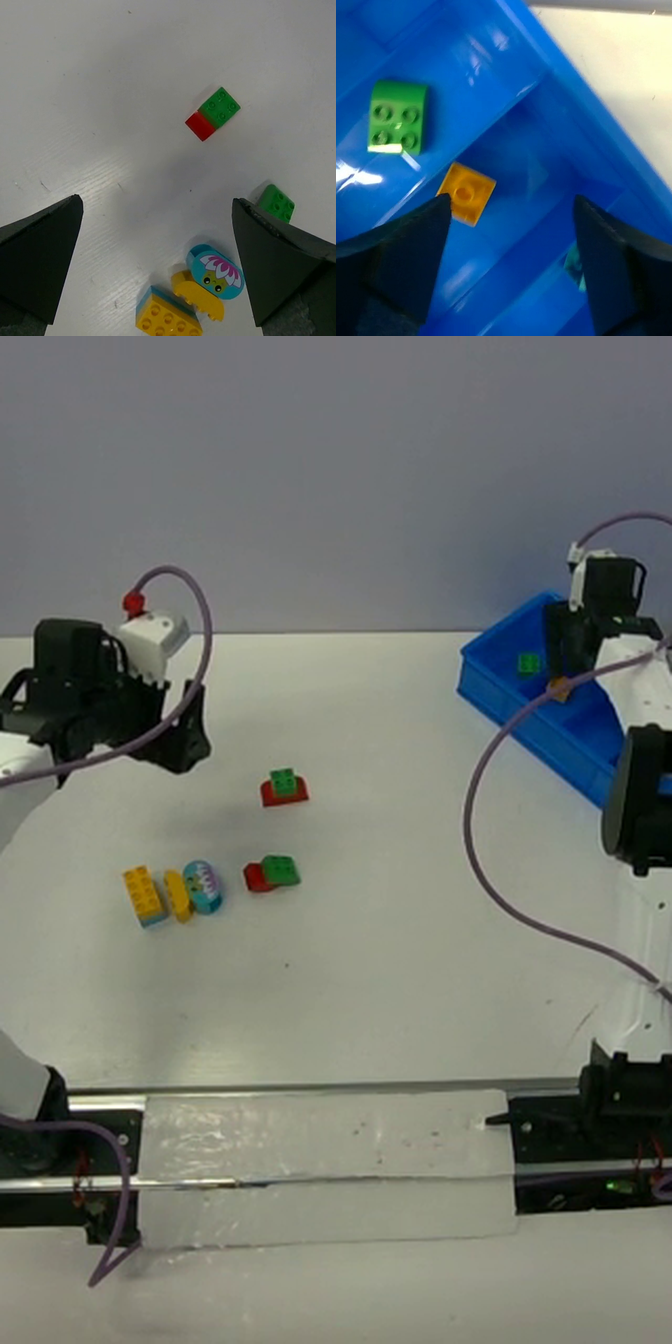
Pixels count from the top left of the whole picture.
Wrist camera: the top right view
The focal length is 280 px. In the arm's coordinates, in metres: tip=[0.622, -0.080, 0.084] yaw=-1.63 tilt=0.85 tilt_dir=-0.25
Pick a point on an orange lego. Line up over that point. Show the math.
Orange lego: pixel (466, 192)
Spot straight below the gripper: (498, 187)
Offset right in the picture ≈ -0.023 m
Offset up in the picture ≈ 0.000 m
Picture right, in the arm's axes = (cos(yaw), sin(yaw)) = (cos(-1.63), sin(-1.63)) = (-0.059, -0.998)
Picture up, in the arm's axes = (-sin(yaw), cos(yaw)) = (0.998, -0.059)
Move = offset right * picture right + offset up * picture up = -0.023 * (-0.059, -0.998) + 0.000 * (0.998, -0.059) = (0.001, 0.023) m
Goal = tip + move = (0.622, -0.080) + (0.001, 0.023) = (0.623, -0.057) m
Length of the move = sqrt(0.001^2 + 0.023^2) = 0.023 m
Lined up before the move (within 0.02 m)? 0.023 >= 0.02, so no
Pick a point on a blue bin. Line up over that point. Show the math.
Blue bin: pixel (522, 77)
Spot straight below the gripper: (498, 187)
Offset right in the picture ≈ 0.011 m
Offset up in the picture ≈ 0.071 m
Picture right, in the arm's axes = (cos(yaw), sin(yaw)) = (cos(-1.63), sin(-1.63)) = (-0.059, -0.998)
Picture up, in the arm's axes = (-sin(yaw), cos(yaw)) = (0.998, -0.059)
Move = offset right * picture right + offset up * picture up = 0.011 * (-0.059, -0.998) + 0.071 * (0.998, -0.059) = (0.070, -0.015) m
Goal = tip + move = (0.622, -0.080) + (0.070, -0.015) = (0.692, -0.095) m
Length of the move = sqrt(0.070^2 + (-0.015)^2) = 0.072 m
Lined up before the move (within 0.02 m)? 0.072 >= 0.02, so no
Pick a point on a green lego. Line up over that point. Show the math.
Green lego: pixel (398, 116)
Spot straight below the gripper: (498, 187)
Offset right in the picture ≈ -0.065 m
Offset up in the picture ≈ 0.048 m
Picture right, in the arm's axes = (cos(yaw), sin(yaw)) = (cos(-1.63), sin(-1.63)) = (-0.059, -0.998)
Picture up, in the arm's axes = (-sin(yaw), cos(yaw)) = (0.998, -0.059)
Move = offset right * picture right + offset up * picture up = -0.065 * (-0.059, -0.998) + 0.048 * (0.998, -0.059) = (0.052, 0.062) m
Goal = tip + move = (0.622, -0.080) + (0.052, 0.062) = (0.674, -0.018) m
Length of the move = sqrt(0.052^2 + 0.062^2) = 0.081 m
Lined up before the move (within 0.02 m)? 0.081 >= 0.02, so no
